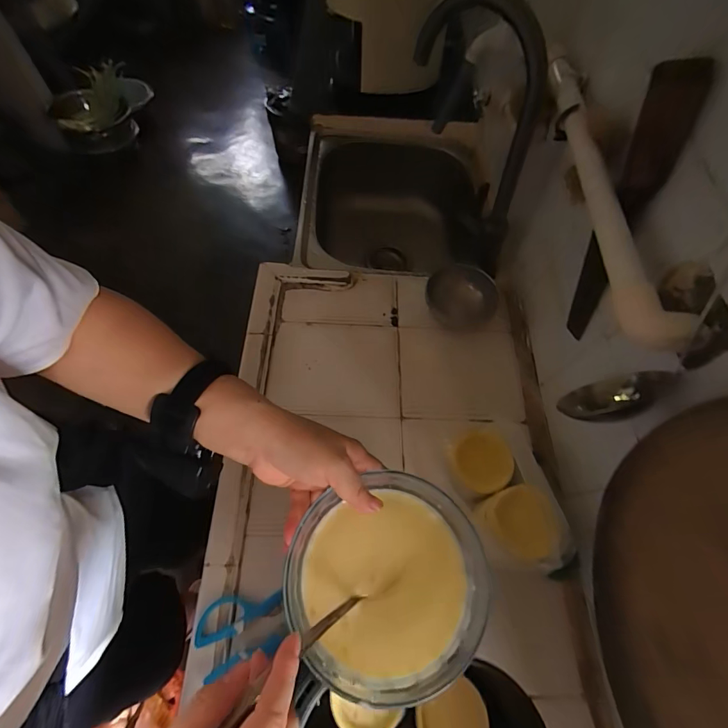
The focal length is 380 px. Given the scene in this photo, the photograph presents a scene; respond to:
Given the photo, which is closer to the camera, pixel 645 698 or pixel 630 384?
pixel 645 698

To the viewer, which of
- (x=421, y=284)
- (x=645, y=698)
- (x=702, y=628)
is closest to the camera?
(x=702, y=628)

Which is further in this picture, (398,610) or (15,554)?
(398,610)

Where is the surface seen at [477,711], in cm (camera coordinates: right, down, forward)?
(10.8, 33.3, 36.4)

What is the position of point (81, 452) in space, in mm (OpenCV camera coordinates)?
(-243, 76, 326)

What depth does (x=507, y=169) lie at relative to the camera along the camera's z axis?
51.6cm

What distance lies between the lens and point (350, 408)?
20.81 inches

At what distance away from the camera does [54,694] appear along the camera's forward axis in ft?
0.970

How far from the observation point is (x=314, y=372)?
55.1 cm

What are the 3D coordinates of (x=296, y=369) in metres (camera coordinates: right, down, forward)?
(-0.097, 0.008, 0.547)

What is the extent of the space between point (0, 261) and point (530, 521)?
17.77 inches

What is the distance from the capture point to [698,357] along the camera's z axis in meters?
0.298

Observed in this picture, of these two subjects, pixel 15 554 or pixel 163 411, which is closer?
pixel 15 554

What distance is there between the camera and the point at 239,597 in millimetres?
406

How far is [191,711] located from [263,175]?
1998mm

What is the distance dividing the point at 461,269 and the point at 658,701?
1.648 feet

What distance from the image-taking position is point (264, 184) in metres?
1.798

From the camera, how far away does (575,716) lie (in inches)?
15.38

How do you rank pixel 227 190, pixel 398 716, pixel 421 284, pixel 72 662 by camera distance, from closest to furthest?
pixel 72 662, pixel 398 716, pixel 421 284, pixel 227 190

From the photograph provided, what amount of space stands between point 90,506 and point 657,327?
0.502m

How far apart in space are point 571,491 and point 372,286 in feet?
1.323

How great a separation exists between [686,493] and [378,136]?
844 millimetres

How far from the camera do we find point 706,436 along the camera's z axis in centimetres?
23.2
